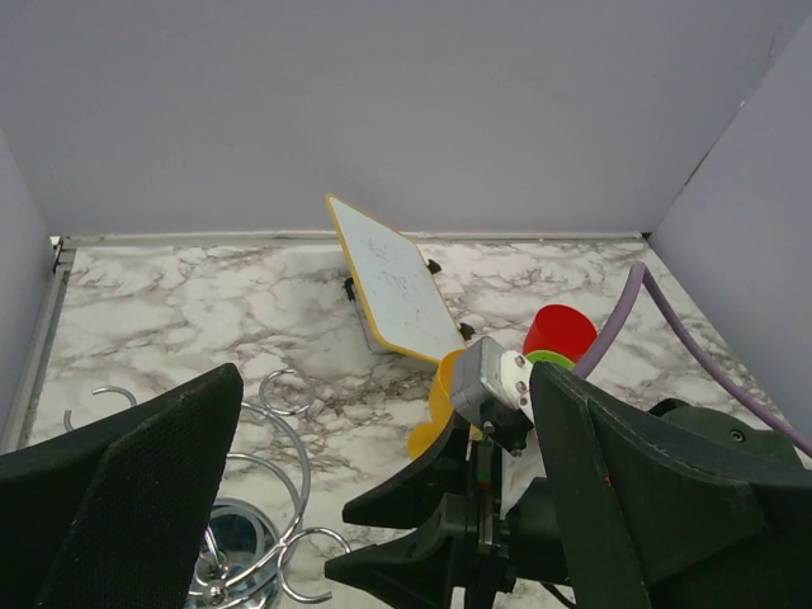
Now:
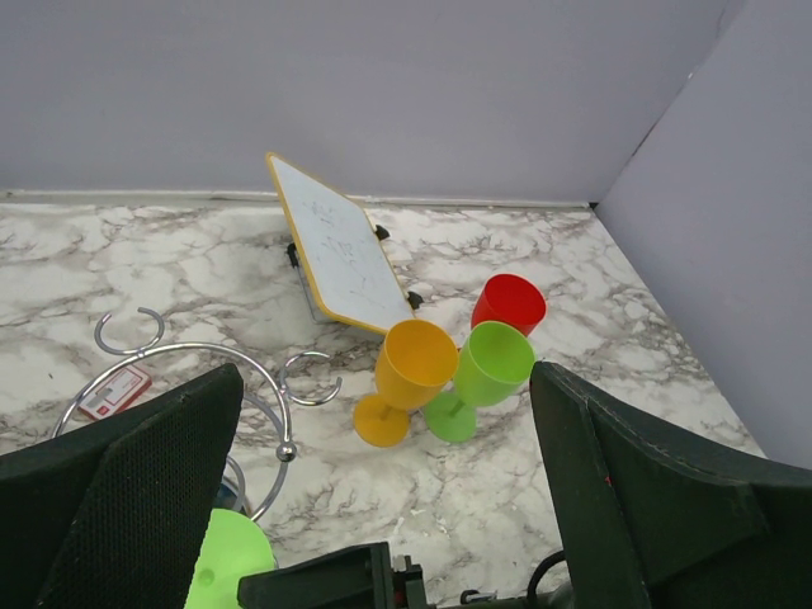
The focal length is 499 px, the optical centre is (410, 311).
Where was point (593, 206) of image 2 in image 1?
[646, 236]
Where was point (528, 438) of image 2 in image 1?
hidden
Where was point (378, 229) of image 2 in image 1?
[430, 263]
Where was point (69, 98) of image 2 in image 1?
[155, 153]
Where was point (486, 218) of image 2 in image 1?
[536, 251]
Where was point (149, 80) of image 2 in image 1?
[223, 134]
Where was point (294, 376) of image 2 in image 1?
[351, 404]
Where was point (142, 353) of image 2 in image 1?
hidden
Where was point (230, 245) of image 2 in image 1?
[292, 280]
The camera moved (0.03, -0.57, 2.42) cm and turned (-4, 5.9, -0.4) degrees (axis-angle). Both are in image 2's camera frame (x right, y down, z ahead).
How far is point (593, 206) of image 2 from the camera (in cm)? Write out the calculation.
In image 1: (646, 236)
Lens distortion: small
Without the rotation = (646, 236) rotated by (4, -5.9, 0.4) degrees = (589, 205)
Shift in x = 589 − 593 = -4 px, too small to triangulate
Depth ≈ 116.6 cm
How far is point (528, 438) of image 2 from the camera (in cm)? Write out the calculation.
In image 1: hidden, so can't triangulate
Depth ≈ 69.6 cm
